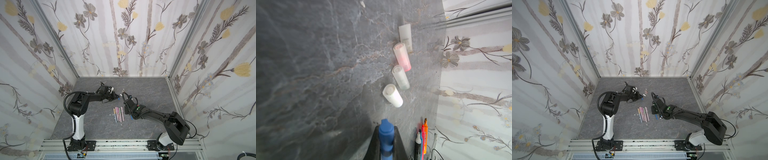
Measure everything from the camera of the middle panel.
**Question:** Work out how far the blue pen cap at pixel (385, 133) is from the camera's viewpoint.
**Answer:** roughly 7.1 cm

